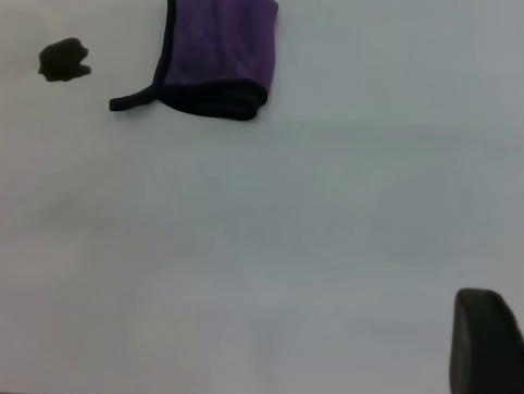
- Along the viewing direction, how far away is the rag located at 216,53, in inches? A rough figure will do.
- 22 inches
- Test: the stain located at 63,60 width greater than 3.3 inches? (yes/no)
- no
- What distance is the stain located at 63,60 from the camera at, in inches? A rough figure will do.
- 23 inches
